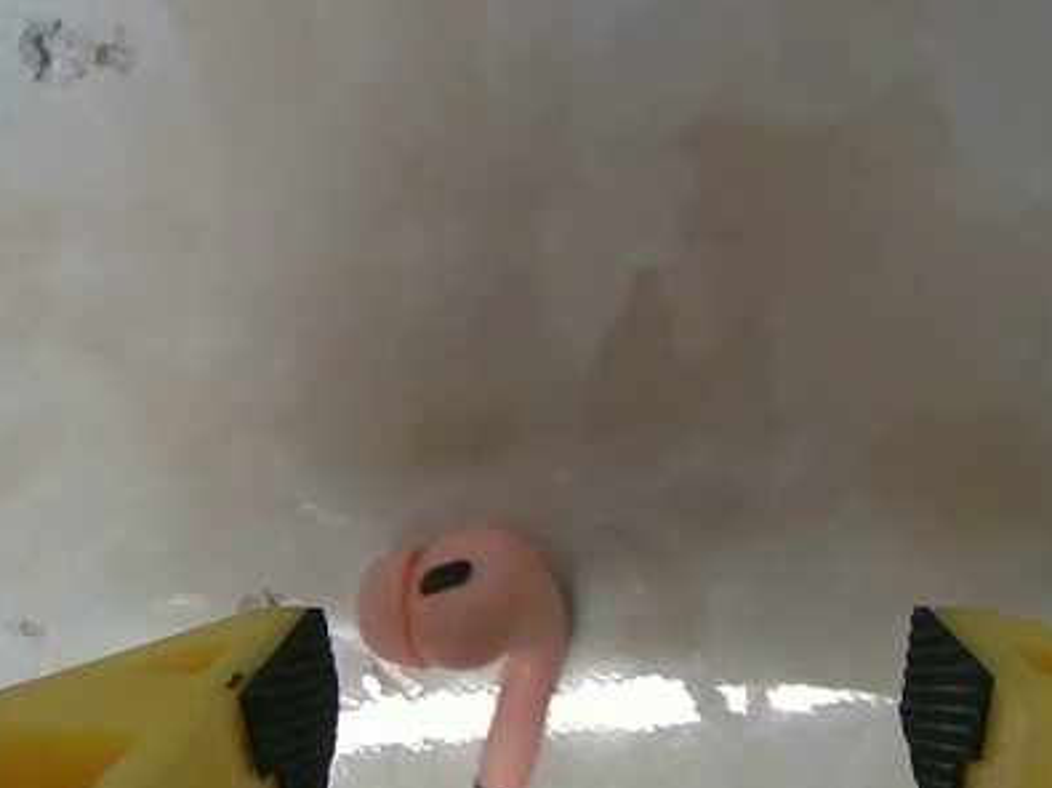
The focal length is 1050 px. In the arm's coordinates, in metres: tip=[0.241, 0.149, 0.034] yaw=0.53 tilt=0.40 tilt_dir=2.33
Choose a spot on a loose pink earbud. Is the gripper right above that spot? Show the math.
Loose pink earbud: at (462, 616)
Spot straight below the gripper: (643, 556)
Error right in the image ≈ -0.019 m
Error up in the image ≈ -0.003 m
Image right, in the arm's axes = (cos(yaw), sin(yaw)) = (cos(0.53), sin(0.53)) = (0.863, 0.506)
Image up, in the arm's axes = (-sin(yaw), cos(yaw)) = (-0.506, 0.863)
Move = error right × image right + error up × image up = -0.019 × (0.863, 0.506) + (-0.003) × (-0.506, 0.863) = (-0.015, -0.012) m
New position = tip + move = (0.241, 0.149) + (-0.015, -0.012) = (0.226, 0.137) m
Distance to move = √((-0.015)² + (-0.012)²) = 0.019 m
Lined up (within 0.02 m)? 0.019 < 0.02, so yes
